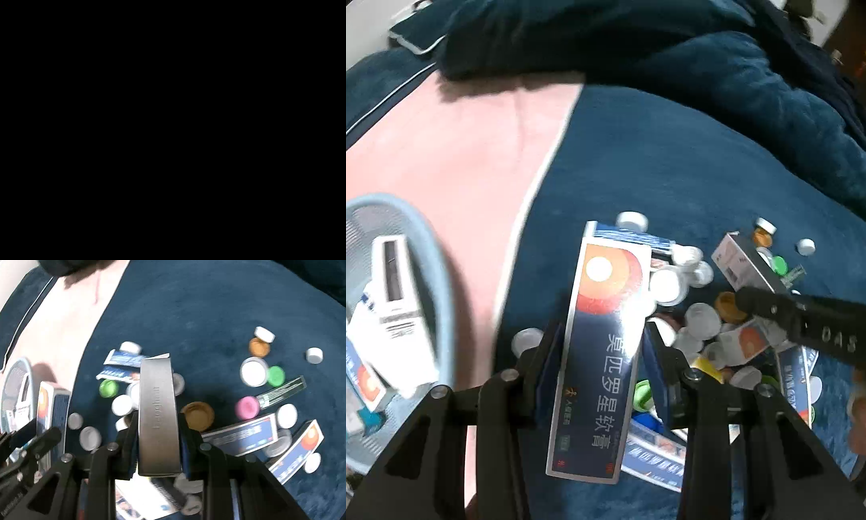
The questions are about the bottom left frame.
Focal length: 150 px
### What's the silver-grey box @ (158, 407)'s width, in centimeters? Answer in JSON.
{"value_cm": 2.6}

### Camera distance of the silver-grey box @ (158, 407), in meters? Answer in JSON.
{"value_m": 0.103}

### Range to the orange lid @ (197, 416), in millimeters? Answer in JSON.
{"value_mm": 173}

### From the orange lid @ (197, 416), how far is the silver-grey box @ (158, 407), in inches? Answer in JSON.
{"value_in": 3.5}

